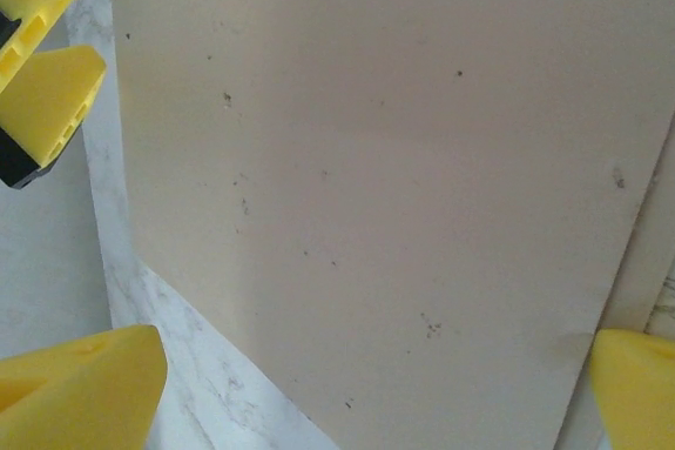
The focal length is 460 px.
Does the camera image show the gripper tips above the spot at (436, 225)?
No.

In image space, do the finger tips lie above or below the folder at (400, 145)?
Below.

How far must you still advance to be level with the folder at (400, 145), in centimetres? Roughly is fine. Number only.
4

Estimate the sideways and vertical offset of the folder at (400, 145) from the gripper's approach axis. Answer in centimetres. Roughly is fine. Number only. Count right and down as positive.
1, -3

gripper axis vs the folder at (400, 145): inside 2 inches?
Yes.

